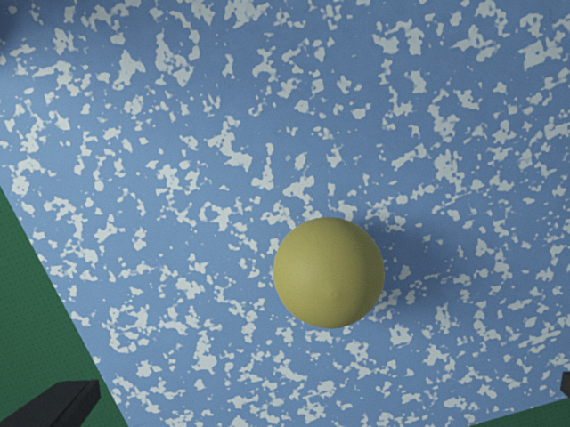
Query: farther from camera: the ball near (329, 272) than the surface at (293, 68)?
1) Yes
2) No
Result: 2
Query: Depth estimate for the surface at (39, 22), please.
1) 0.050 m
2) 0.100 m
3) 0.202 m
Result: 3
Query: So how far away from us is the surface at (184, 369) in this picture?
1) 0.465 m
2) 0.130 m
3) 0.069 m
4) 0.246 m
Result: 4
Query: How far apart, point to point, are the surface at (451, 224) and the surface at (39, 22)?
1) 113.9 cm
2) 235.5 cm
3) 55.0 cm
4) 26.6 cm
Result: 4
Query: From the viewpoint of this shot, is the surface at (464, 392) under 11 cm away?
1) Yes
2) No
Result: 2
